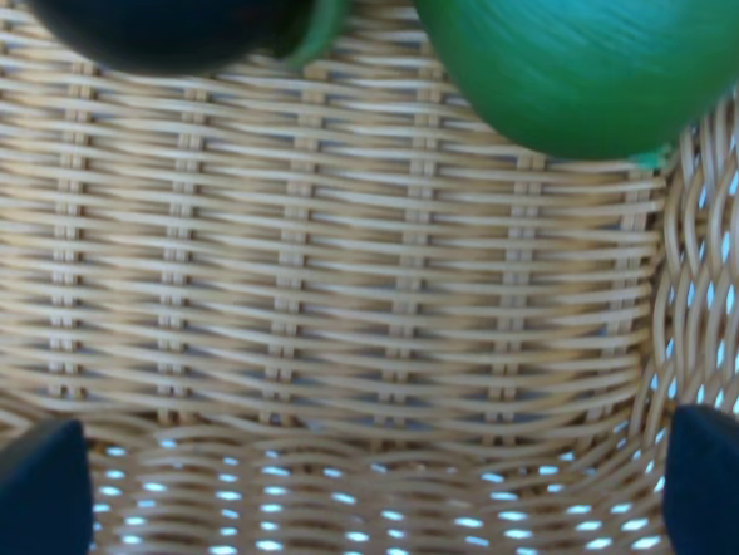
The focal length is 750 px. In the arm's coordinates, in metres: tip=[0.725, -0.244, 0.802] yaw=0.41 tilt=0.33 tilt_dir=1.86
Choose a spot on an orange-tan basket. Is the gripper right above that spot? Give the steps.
Orange-tan basket: pixel (330, 317)
Going straight down, the gripper lands at: (362, 366)
Error right in the image ≈ -0.008 m
Error up in the image ≈ 0.012 m
Image right, in the arm's axes = (cos(yaw), sin(yaw)) = (cos(0.41), sin(0.41)) = (0.917, 0.399)
Image up, in the arm's axes = (-sin(yaw), cos(yaw)) = (-0.399, 0.917)
Move = error right × image right + error up × image up = -0.008 × (0.917, 0.399) + 0.012 × (-0.399, 0.917) = (-0.012, 0.008) m
New position = tip + move = (0.725, -0.244) + (-0.012, 0.008) = (0.713, -0.236) m
Distance to move = √((-0.012)² + 0.008²) = 0.014 m
Lined up (within 0.02 m)? 0.014 < 0.02, so yes
